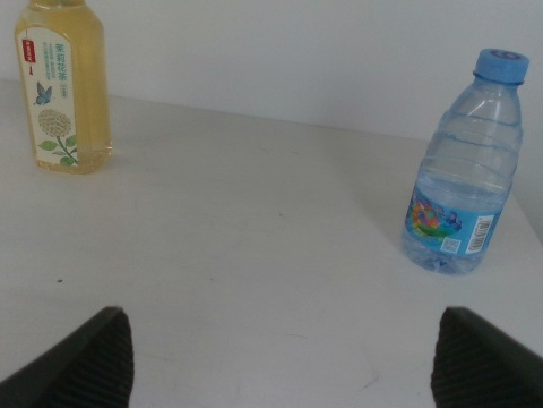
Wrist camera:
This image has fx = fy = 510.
### How far forward is the bottle @ <467, 168>, measured from the fingertips along where the gripper points?
0.245 meters more.

### Determine whether the bottle @ <467, 168> is positioned to the right of the gripper in the frame. (Y/N)
Y

